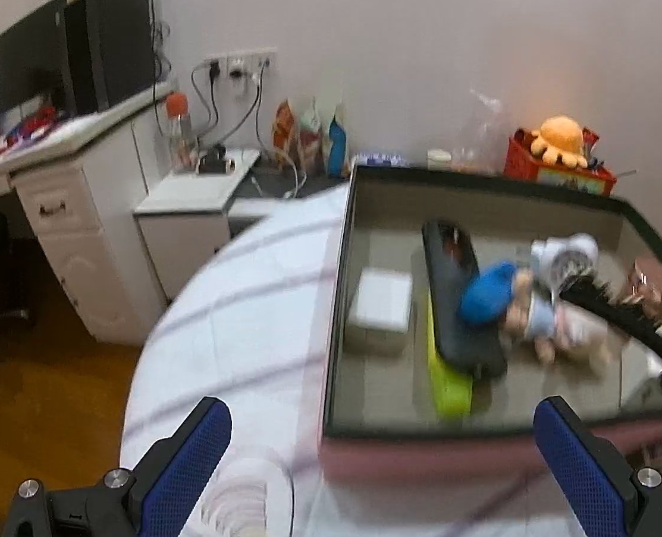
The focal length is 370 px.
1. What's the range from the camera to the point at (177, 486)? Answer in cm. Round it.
7 cm
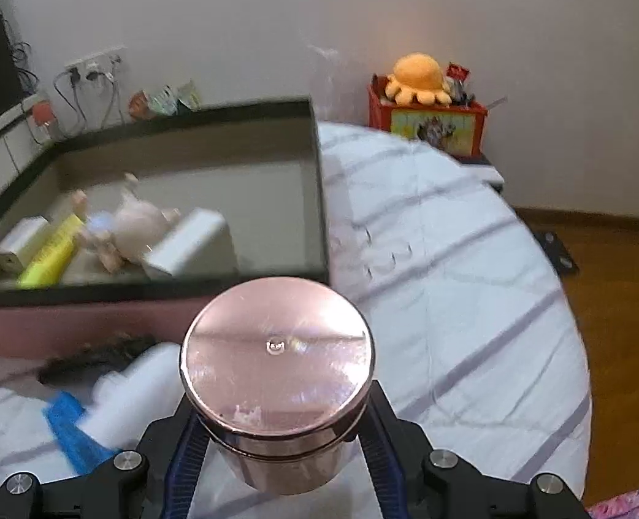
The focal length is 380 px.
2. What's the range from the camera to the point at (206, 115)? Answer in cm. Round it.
33 cm
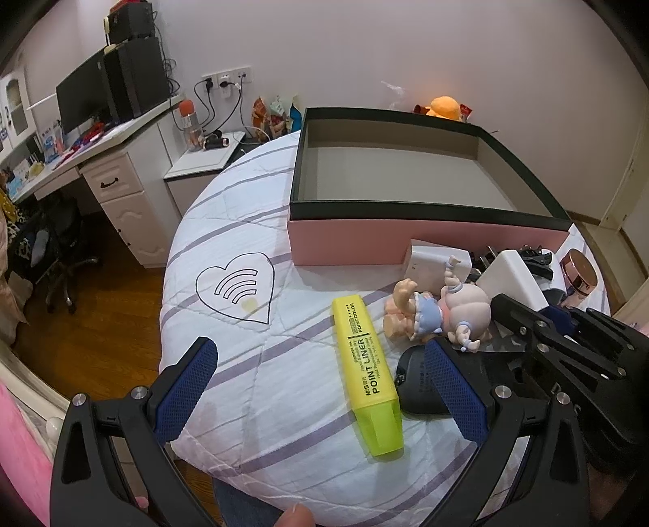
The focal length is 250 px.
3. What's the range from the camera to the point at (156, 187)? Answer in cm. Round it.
85 cm
